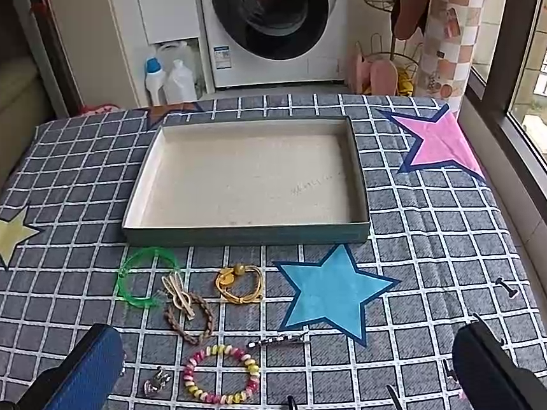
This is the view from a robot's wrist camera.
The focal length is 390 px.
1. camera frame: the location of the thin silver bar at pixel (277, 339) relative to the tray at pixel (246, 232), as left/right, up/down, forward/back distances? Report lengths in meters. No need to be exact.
0.04 to the right / 0.10 down / 0.06 back
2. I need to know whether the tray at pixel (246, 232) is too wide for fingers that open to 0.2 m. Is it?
yes
